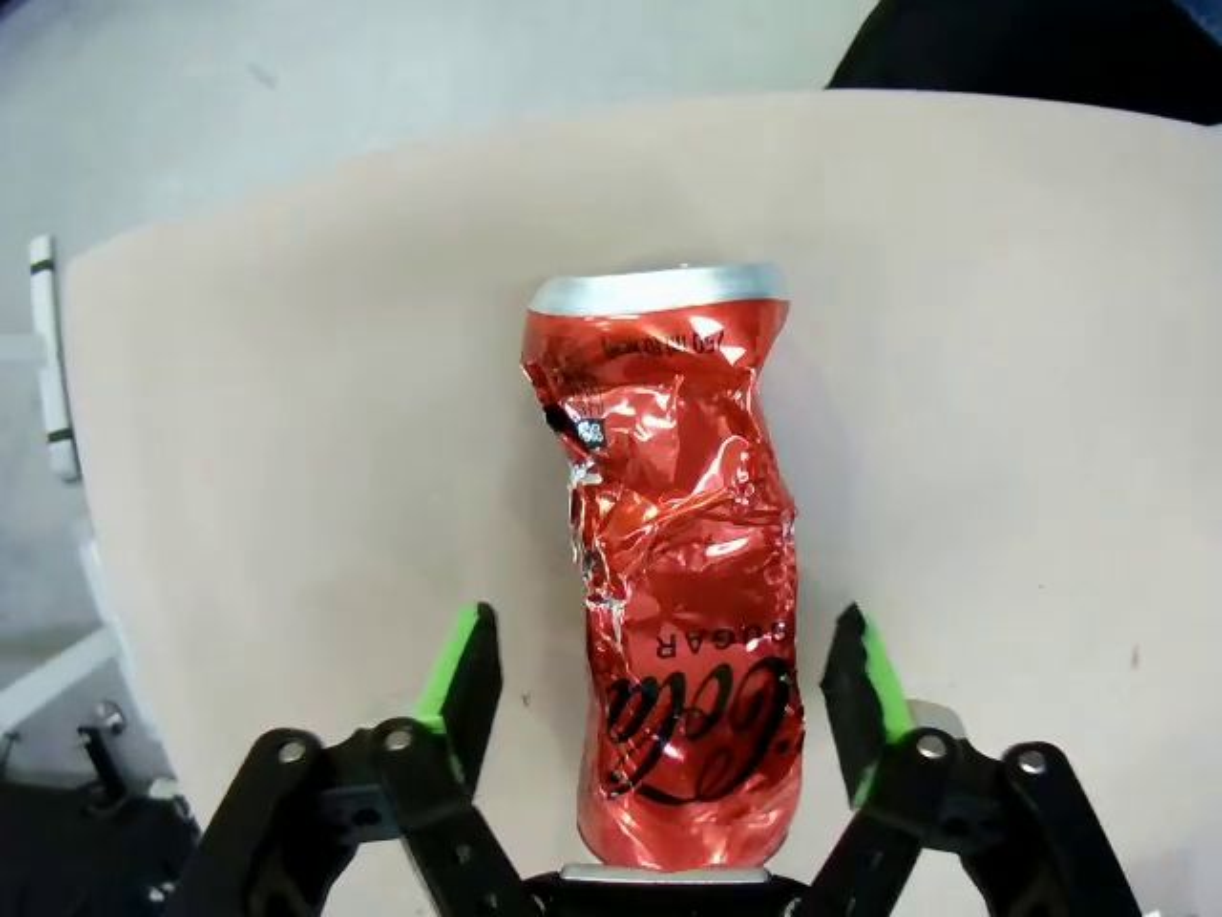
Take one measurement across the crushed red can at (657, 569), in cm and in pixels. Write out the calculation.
Real size ≈ 4.1 cm
Edge pixels: (581, 572), (795, 564)
Size in pixels = √((795 - 581)² + (572 - 564)²) = 214 px
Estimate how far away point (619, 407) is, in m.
0.121
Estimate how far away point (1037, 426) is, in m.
0.160
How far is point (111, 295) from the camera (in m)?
0.160
